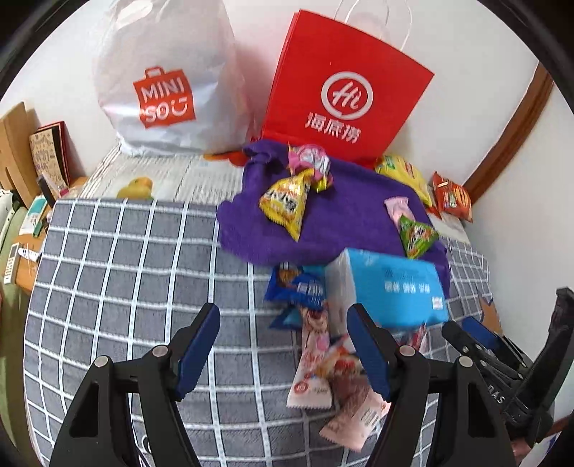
Who's closer to the camera, the grey checked blanket @ x=126, y=269 or the purple towel @ x=341, y=216? Answer in JSON.
Answer: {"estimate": "grey checked blanket"}
Would you say the blue box @ x=395, y=287 lies more than 10 centimeters from where the camera is? Answer in JSON.
Answer: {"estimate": true}
Range to the red paper bag @ x=341, y=90 (cm)? Answer in JSON.
Answer: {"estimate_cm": 26.5}
What depth would a depth sensor at the camera report for pixel x=114, y=146 (cm)? Answer in JSON.
Answer: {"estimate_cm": 29.7}
Pixel x=430, y=133 vs pixel x=278, y=252, which is nearer the lens? Answer in JSON.
Answer: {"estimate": "pixel x=278, y=252"}
Hey, which is nearer the camera, pixel x=227, y=373 or pixel x=241, y=226? Answer in JSON.
Answer: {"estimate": "pixel x=227, y=373"}
Distance of the white Miniso bag @ x=161, y=83 from the lens (cm)? Answer in JSON.
Answer: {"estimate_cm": 19.7}
What's the distance between the blue box @ x=395, y=287 and the red paper bag @ x=341, y=90 (cm)? Answer in JSON.
Answer: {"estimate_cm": 29.1}
